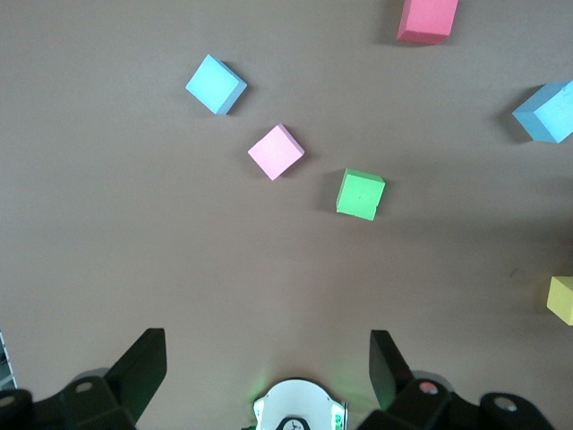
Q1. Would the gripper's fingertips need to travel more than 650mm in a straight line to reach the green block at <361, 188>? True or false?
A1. False.

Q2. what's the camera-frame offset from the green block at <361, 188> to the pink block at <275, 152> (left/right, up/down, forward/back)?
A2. 132mm to the left, 55mm up, 1mm back.

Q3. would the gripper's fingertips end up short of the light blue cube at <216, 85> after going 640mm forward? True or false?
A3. False.

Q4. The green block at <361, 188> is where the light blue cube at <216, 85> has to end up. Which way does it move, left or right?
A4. Right.

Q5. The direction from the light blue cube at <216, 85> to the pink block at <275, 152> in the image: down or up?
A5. Down.

